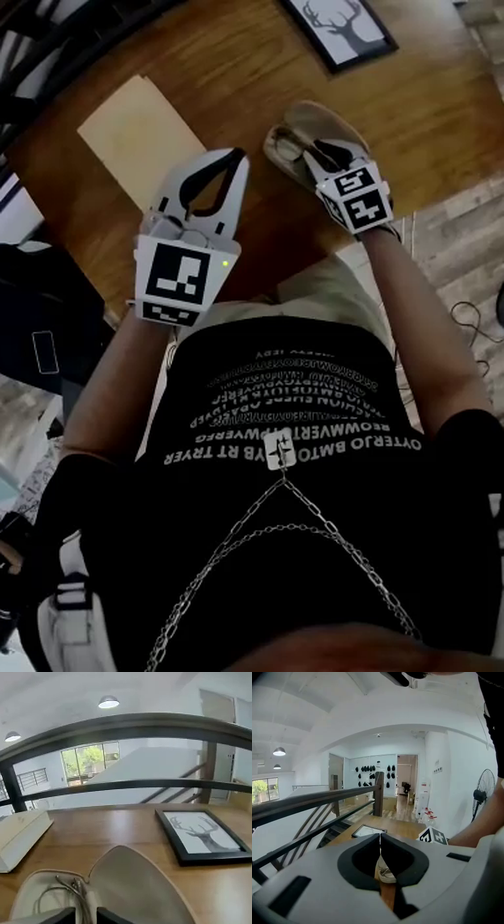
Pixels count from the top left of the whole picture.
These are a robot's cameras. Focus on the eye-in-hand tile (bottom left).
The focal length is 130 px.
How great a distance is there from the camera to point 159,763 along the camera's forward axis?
6.423 ft

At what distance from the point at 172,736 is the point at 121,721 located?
17.2 cm

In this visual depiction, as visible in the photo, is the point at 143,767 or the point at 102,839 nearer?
the point at 102,839

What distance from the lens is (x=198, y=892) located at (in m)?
0.137

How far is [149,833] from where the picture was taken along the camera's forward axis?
27.1 centimetres

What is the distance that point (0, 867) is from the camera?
0.137 meters

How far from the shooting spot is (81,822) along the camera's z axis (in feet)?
1.092

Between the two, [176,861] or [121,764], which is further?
[121,764]

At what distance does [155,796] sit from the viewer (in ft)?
6.634

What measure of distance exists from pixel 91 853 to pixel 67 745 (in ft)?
1.338

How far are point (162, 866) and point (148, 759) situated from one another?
189.5cm

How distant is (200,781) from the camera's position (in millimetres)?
513

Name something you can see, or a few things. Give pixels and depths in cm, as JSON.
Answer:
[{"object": "flat beige box", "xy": [7, 841], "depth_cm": 16.6}, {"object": "dark railing", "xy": [158, 725], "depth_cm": 44.2}]

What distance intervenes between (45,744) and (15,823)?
326mm

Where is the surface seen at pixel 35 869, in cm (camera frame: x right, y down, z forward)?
(-14.6, 11.3, 16.1)

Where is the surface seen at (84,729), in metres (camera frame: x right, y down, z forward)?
(-0.125, -0.240, 0.439)

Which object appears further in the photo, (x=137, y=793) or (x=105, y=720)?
(x=137, y=793)

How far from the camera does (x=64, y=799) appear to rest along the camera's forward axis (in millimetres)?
2008
